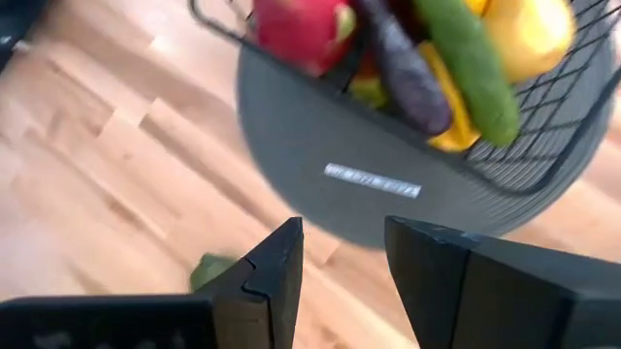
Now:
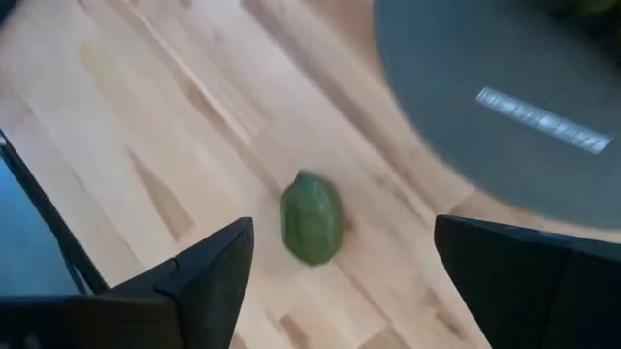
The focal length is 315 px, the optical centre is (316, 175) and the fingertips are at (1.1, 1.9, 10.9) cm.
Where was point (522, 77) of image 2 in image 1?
[353, 151]
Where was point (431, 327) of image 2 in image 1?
out of view
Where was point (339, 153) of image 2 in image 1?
[235, 232]
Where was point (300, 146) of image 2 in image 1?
[204, 232]
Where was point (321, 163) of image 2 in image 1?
[222, 242]
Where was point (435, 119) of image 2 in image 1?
[300, 193]
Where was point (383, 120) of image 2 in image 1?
[264, 201]
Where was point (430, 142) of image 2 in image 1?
[301, 211]
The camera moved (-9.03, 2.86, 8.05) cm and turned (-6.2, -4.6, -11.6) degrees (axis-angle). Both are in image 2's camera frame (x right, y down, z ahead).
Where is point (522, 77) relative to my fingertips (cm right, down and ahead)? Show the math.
Match in image 1: (353, 151)
Lens distortion: small
Corrected for the turn = (353, 151) rotated by (6.2, 4.6, 11.6) degrees = (387, 127)
Shift in x = 387 - 522 = -135 px
Pixels from centre = 387 - 316 = 71 px
Depth = (focal length * move right - pixels from centre * move ahead) / shift = (315 * (-9.03) - 71 * 8.05) / (-135) = (-2844.45 - 571.55) / (-135) = -3416 / (-135) = 25.3 cm
Right of the camera ~ 16.7 cm
Down from the camera ~ -8.0 cm
Offset = (right, down, depth) - fingertips = (16.7, -8.0, 25.3) - (1.1, 1.9, 10.9) = (15.6, -9.9, 14.4) cm
Would closing now pinch that exact spot? no
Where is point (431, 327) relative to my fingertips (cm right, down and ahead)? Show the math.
Match in image 1: out of view, so can't triangulate
Estimated depth ~ 26.9 cm
Right of the camera = (x - centre x) * depth / focal length = (431 - 316) * 26.9 / 315 = 9.8 cm
Down from the camera = (y - centre y) * depth / focal length = (327 - 175) * 26.9 / 315 = 13.0 cm
Offset = (right, down, depth) - fingertips = (9.8, 13.0, 26.9) - (1.1, 1.9, 10.9) = (8.7, 11.1, 16.0) cm
Would closing now pinch that exact spot? no
